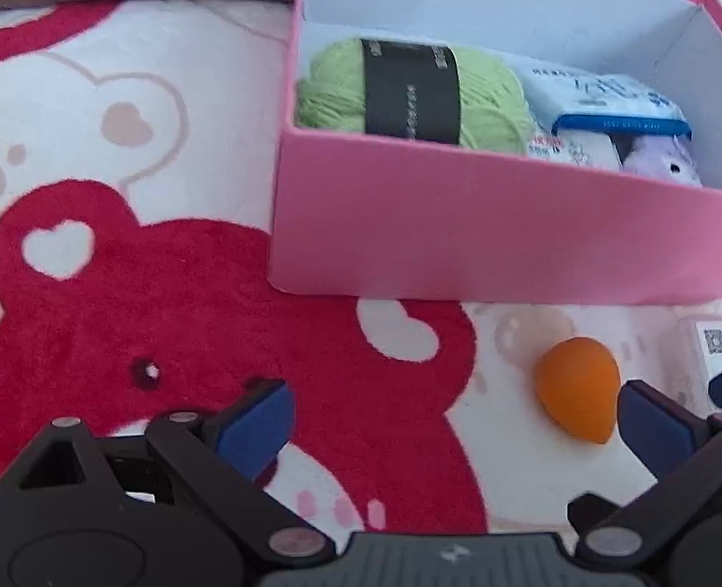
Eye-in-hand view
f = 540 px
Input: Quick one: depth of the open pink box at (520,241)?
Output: Roughly 20.9 cm.
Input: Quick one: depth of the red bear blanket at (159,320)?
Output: Roughly 22.8 cm.
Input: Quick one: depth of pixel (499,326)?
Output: Roughly 26.4 cm.
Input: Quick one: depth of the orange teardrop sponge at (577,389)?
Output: Roughly 22.9 cm.
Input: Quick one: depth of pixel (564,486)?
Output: Roughly 23.0 cm.
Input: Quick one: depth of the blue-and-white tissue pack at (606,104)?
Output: Roughly 29.1 cm.
